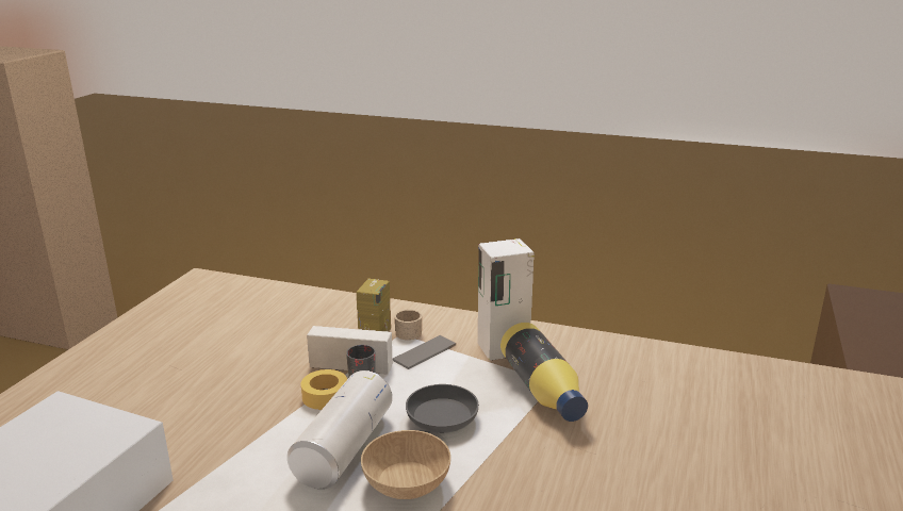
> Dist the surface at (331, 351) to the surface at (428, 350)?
approximately 11.9 centimeters
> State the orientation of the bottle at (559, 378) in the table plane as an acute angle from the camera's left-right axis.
approximately 72°
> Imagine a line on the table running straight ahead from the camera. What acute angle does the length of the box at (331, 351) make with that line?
approximately 81°
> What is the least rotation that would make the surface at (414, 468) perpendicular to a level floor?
approximately 90°
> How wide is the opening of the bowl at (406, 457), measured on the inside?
approximately 8.0 centimeters
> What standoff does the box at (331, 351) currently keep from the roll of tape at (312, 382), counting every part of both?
approximately 2.9 centimeters
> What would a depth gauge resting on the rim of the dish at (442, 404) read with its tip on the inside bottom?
approximately 1.3 centimeters
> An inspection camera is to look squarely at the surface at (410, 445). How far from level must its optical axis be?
approximately 31°
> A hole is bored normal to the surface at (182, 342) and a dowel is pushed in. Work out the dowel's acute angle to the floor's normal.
approximately 0°
